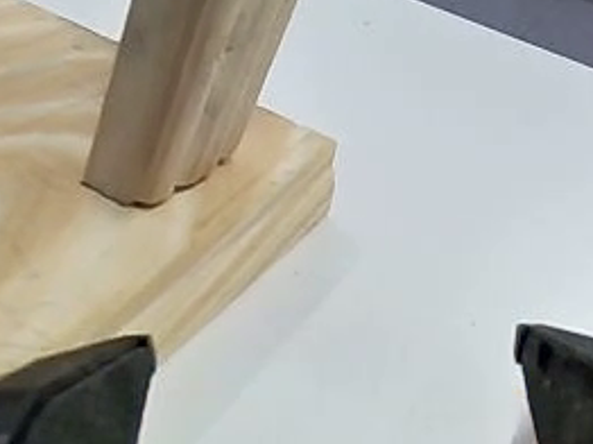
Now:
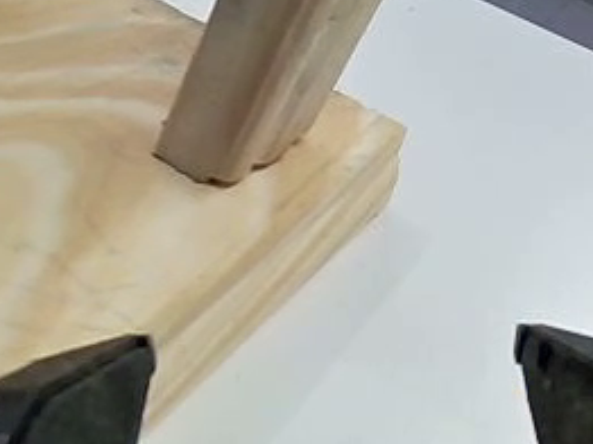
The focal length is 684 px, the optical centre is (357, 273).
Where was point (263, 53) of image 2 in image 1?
[166, 84]
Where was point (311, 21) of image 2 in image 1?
[206, 53]
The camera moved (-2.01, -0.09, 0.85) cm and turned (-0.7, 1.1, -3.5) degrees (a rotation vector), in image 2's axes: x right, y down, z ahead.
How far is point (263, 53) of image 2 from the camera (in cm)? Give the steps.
In image 1: (166, 84)
Lens distortion: small
With the camera's turn undone = (166, 84) rotated by (0.7, -1.1, 3.5) degrees = (163, 62)
Shift in x = 163 - 263 = -100 px
Pixels from centre = 163 - 357 = -194 px
Depth = (focal length * move right - pixels from centre * move ahead) / shift = (684 * (-2.01) - (-194) * 0.85) / (-100) = (-1374.84 - (-164.9)) / (-100) = -1209.94 / (-100) = 12.1 cm
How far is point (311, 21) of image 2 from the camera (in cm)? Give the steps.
In image 1: (206, 53)
Lens distortion: small
With the camera's turn undone = (206, 53) rotated by (0.7, -1.1, 3.5) degrees = (206, 33)
Shift in x = 206 - 311 = -105 px
Pixels from centre = 206 - 357 = -151 px
Depth = (focal length * move right - pixels from centre * move ahead) / shift = (684 * (-2.01) - (-151) * 0.85) / (-105) = (-1374.84 - (-128.35)) / (-105) = -1246.49 / (-105) = 11.9 cm
